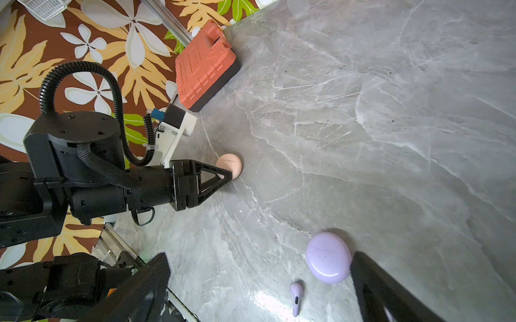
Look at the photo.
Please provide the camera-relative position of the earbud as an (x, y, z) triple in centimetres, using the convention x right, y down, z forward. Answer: (4.7, 14.3, 21.6)
